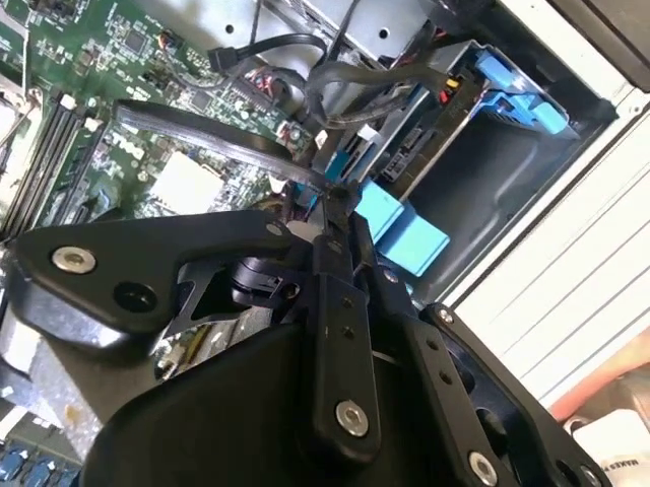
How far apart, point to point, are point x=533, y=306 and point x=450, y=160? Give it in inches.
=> Best guess: 7.7 inches.
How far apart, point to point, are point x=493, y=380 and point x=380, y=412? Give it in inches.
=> Best guess: 1.4 inches.
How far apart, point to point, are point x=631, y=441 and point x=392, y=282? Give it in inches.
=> Best guess: 25.0 inches.
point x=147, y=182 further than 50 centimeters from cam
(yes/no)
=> No
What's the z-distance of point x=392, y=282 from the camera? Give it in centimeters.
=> 12.1 centimeters, roughly.
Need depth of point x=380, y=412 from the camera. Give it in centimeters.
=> Close to 7.6 centimeters.
